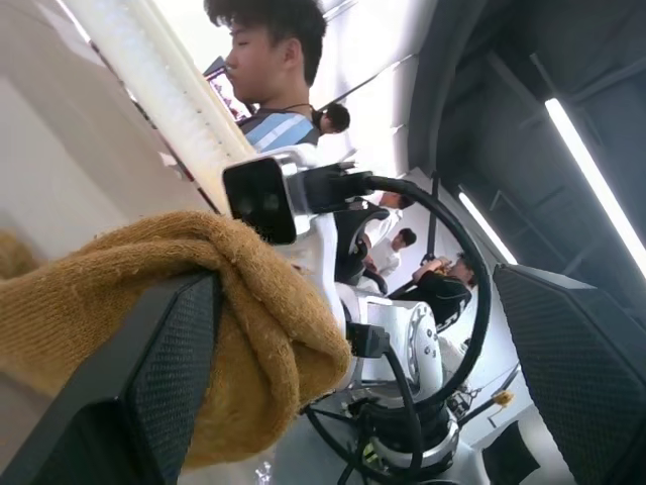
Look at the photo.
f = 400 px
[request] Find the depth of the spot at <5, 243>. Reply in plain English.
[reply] In this image, the depth of the spot at <5, 243> is roughly 0.166 m.
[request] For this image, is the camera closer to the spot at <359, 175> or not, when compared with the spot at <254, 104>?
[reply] Yes
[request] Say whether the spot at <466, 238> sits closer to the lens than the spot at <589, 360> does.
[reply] No
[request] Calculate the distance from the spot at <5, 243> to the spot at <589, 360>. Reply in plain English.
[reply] The distance separating the spot at <5, 243> and the spot at <589, 360> is roughly 0.207 m.
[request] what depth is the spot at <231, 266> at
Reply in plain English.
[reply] The camera sees the spot at <231, 266> at a depth of 0.098 m.
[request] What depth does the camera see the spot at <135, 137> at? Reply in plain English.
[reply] The scene depth at the spot at <135, 137> is 0.480 m.
